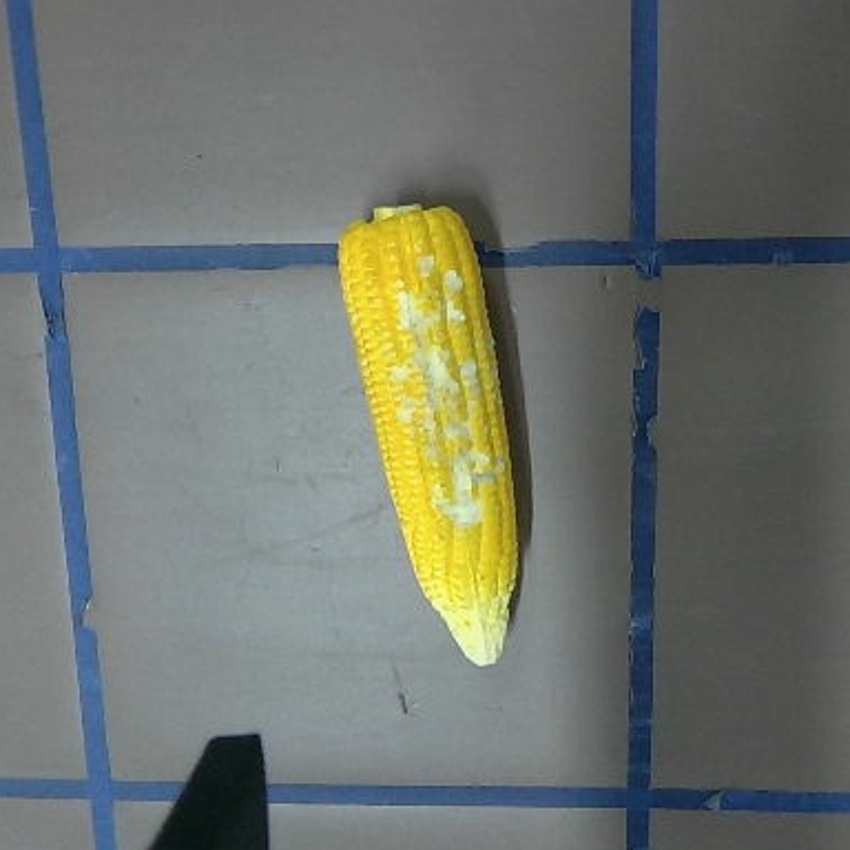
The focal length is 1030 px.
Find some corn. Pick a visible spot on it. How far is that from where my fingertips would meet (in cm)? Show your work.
Where the fingertips would meet: at (570, 755), depth ≈ 16.0 cm
Corn: at (412, 293), depth ≈ 36.0 cm
Forward = object depth − fingertip depth = 36.0 − 16.0 = 20.0 cm
Right of the fingertips ≈ -4.0 cm
Down from the fingertips ≈ -9.0 cm
Straight-line distance = √(forward² + right² + down²) = √(20.0² + (-4.0)² + (-9.0)²) = 22.3 cm
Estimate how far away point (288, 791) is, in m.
0.457
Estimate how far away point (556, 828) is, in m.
0.454
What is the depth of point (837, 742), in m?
0.439
